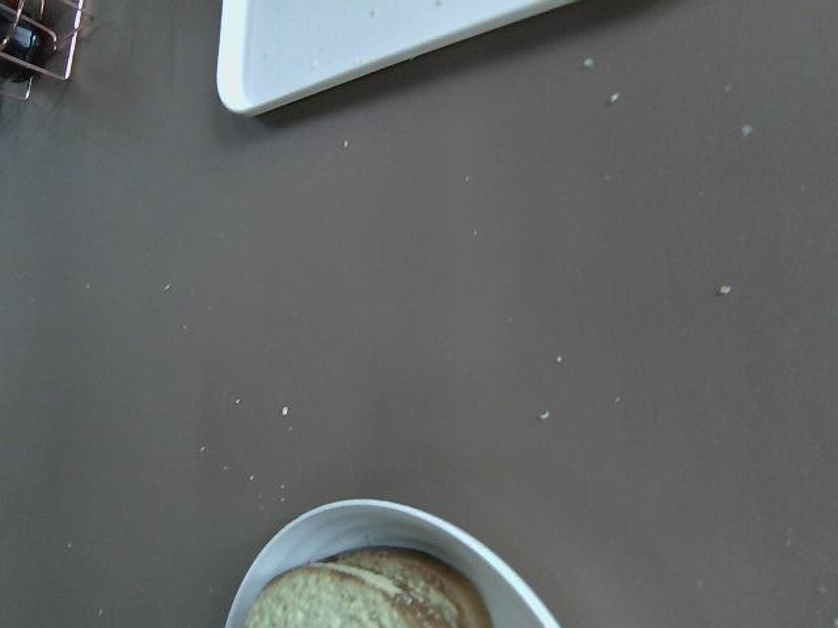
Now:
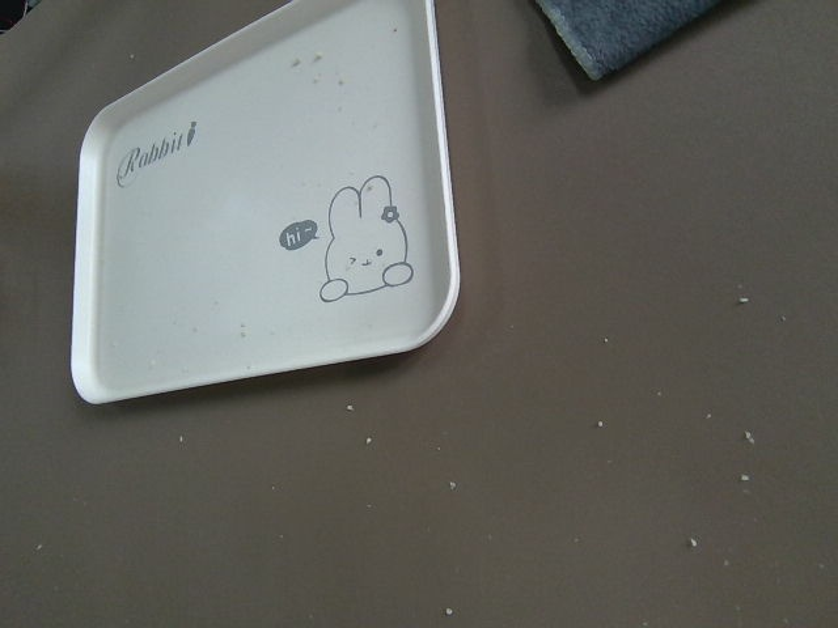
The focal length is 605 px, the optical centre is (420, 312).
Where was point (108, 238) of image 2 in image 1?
out of view
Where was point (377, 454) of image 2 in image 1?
[629, 113]
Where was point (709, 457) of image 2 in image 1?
out of view
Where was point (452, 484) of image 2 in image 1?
[749, 130]
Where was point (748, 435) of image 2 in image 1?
out of view
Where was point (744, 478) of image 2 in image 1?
out of view
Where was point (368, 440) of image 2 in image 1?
[616, 97]
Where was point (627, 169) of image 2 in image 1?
out of view
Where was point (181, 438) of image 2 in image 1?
[346, 143]
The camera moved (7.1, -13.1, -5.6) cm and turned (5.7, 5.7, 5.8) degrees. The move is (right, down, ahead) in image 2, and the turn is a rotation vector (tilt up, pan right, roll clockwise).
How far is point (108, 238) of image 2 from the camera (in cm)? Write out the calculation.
Match in image 1: out of view, so can't triangulate
Depth by eye: about 44.8 cm
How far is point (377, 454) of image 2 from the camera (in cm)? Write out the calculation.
Match in image 1: (629, 113)
Lens distortion: small
Without the rotation = (629, 113) rotated by (-5.7, -5.7, -5.8) degrees = (542, 166)
Parallax in y = 166 - 454 = -288 px
Pixels from centre = 166 - 312 = -146 px
Depth = (focal length * move down - pixels from centre * move ahead) / parallax = (605 * (-13.1) - (-146) * (-5.6)) / (-288) = (-7925.5 - 817.6) / (-288) = -8743.1 / (-288) = 30.4 cm
